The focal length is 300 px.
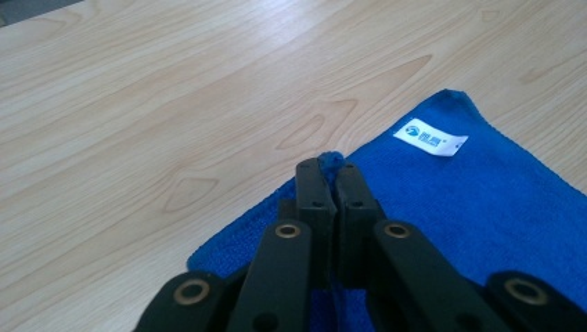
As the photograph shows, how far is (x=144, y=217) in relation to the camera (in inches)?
5.98

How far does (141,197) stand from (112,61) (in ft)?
0.34

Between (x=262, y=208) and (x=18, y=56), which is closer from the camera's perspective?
(x=262, y=208)

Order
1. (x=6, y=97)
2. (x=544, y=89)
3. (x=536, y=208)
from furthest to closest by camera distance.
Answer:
(x=544, y=89) > (x=6, y=97) > (x=536, y=208)

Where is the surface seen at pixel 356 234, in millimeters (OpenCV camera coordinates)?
(17, 18, 81)

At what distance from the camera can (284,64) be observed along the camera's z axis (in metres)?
0.20

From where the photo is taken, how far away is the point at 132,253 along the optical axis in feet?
0.47

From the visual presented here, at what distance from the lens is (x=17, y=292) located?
5.29 inches

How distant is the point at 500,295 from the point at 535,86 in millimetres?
210

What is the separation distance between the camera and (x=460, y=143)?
17.4 centimetres

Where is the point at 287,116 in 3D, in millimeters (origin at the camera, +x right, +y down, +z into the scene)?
(-4, -30, 184)

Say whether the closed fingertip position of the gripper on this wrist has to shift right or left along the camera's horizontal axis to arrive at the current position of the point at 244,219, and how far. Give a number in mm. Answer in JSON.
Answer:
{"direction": "left", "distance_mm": 33}

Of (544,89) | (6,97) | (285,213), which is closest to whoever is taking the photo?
(285,213)

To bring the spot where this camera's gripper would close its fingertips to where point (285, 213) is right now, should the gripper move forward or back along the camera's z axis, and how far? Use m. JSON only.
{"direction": "back", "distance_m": 0.024}

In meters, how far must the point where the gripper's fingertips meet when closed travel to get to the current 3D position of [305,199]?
0.03

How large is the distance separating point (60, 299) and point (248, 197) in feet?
0.31

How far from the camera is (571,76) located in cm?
21.0

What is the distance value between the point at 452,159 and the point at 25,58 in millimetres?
276

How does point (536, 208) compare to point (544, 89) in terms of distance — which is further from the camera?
point (544, 89)

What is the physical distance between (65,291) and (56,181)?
0.06m

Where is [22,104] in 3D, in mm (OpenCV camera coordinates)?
(-164, -37, 180)

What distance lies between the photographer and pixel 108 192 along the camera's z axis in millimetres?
157

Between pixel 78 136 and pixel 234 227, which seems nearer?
pixel 234 227

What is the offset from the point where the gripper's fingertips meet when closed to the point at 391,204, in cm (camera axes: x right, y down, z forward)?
(4.2, 1.3, 4.6)

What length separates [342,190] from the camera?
0.300ft

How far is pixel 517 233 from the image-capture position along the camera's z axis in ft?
0.50

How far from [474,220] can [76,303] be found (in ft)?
0.64
